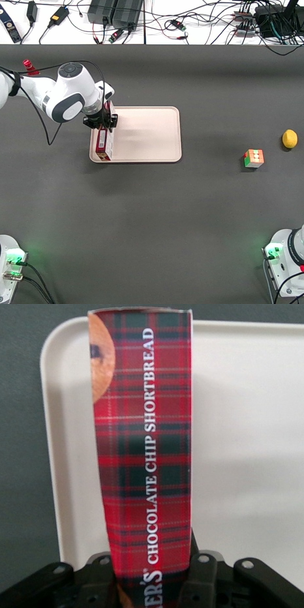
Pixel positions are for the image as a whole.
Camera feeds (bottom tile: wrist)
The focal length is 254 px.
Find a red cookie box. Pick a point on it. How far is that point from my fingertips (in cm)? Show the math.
Where the fingertips would meet: at (155, 536), depth ≈ 16.3 cm
Red cookie box: at (143, 445), depth ≈ 9.3 cm
Ahead = object depth − fingertip depth = 9.3 − 16.3 = -7.0 cm
Right of the fingertips ≈ 0.1 cm
Down from the fingertips ≈ -5.6 cm
Total distance = √(ahead² + right² + down²) = √((-7.0)² + 0.1² + (-5.6)²) = 9.0 cm
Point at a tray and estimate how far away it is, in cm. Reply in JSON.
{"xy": [277, 459], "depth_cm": 23.2}
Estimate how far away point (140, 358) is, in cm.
8.7
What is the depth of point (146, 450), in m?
0.094
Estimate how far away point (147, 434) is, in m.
0.093
